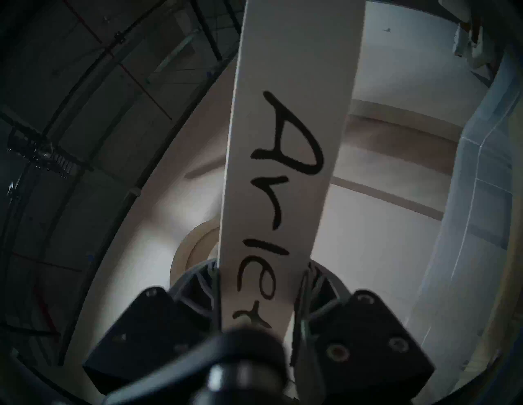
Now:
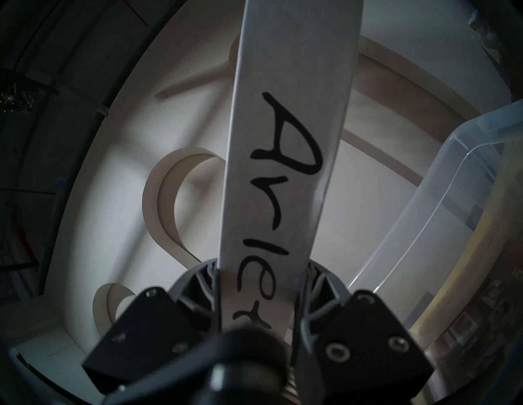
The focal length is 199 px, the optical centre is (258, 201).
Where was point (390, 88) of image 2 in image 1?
[395, 140]
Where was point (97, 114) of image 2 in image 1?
[129, 194]
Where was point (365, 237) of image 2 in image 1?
[408, 287]
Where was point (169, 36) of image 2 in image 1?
[194, 125]
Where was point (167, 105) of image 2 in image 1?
[196, 183]
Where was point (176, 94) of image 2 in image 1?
[203, 173]
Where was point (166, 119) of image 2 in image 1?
[194, 195]
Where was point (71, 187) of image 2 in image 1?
[100, 261]
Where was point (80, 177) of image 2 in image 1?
[109, 252]
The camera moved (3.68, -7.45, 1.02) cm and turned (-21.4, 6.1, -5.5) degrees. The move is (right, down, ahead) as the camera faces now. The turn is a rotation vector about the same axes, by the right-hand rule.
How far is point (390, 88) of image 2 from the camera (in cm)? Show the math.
Same point in image 1: (395, 140)
Lens distortion: too large to triangulate
Depth by eye: about 132.0 cm
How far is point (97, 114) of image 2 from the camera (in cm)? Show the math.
Same point in image 1: (129, 194)
Lens distortion: too large to triangulate
Depth by eye: about 157.6 cm
